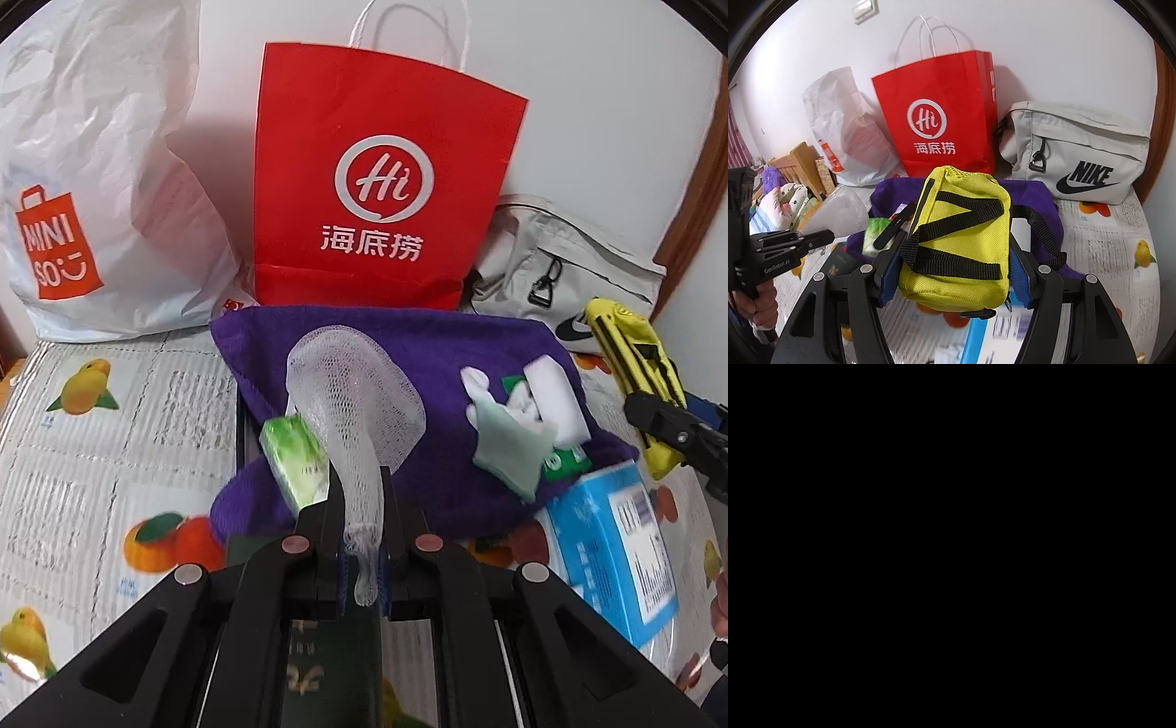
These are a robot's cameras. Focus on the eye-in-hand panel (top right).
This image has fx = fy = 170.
lens-to-grey Nike bag seen at 1078,156 distance ... 24.2 cm
lens-to-yellow pouch seen at 960,241 distance ... 10.3 cm
lens-to-point at 958,297 distance ... 7.7 cm
lens-to-point at 905,275 distance ... 8.5 cm
